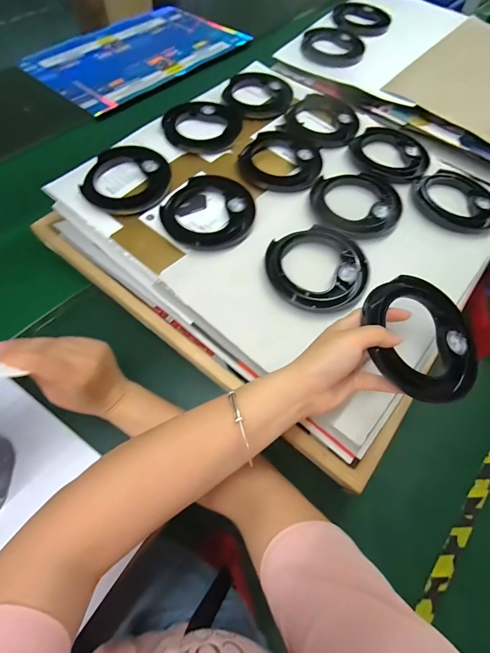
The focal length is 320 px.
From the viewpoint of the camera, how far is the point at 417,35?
71.3 centimetres

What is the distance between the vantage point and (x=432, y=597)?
96.5cm

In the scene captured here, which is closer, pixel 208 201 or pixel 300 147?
pixel 208 201

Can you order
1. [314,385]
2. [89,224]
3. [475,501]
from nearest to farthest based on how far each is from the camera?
[314,385] → [89,224] → [475,501]

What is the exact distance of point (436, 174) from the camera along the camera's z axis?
502 mm

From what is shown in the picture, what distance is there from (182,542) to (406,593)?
831mm

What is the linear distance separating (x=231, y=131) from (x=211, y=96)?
0.105 m

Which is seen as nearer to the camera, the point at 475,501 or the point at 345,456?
the point at 345,456

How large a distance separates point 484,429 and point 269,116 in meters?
1.281

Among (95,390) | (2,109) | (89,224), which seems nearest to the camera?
(95,390)

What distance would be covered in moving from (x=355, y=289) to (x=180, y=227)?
0.830 ft

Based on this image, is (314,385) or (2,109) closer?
(314,385)

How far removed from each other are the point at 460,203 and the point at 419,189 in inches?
2.48

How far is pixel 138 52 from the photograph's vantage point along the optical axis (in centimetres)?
89.6

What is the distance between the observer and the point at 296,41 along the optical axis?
0.679m

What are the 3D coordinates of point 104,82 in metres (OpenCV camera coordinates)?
(-0.356, -0.620, 0.815)

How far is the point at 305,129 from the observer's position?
1.839 feet

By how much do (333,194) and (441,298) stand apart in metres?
0.222

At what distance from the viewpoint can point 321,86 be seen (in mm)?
649

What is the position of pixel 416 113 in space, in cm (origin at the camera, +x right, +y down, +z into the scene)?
(32.8, -40.7, 61.2)

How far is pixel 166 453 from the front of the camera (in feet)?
0.779

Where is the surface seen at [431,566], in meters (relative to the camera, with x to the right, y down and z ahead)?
(0.568, 0.734, 0.978)

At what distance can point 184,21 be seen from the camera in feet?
3.290
